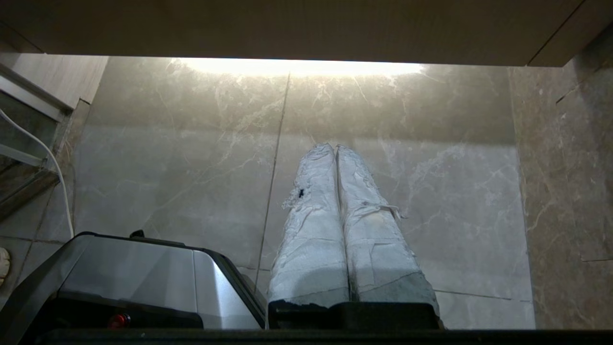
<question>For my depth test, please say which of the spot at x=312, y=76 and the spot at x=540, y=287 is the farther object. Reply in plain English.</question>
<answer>Looks like the spot at x=312, y=76.</answer>
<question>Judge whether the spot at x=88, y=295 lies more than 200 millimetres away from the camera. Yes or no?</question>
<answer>Yes</answer>
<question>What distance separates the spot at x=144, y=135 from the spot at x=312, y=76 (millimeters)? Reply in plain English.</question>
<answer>Roughly 480 millimetres in a straight line.</answer>
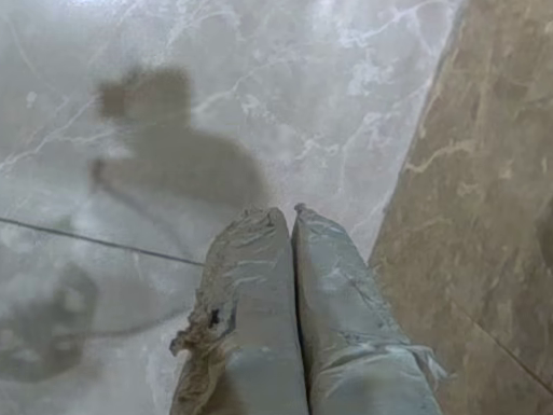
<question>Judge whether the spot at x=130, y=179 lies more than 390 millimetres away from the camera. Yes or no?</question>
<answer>Yes</answer>
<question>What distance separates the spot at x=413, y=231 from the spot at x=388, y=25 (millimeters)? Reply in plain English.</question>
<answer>Roughly 186 millimetres in a straight line.</answer>
